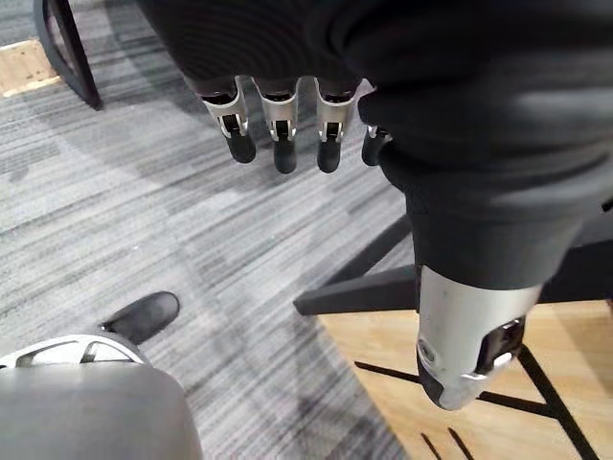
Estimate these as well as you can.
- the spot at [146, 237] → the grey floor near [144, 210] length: 2.1 inches
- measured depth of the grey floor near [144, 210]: 22.2 inches
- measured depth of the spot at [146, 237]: 21.9 inches
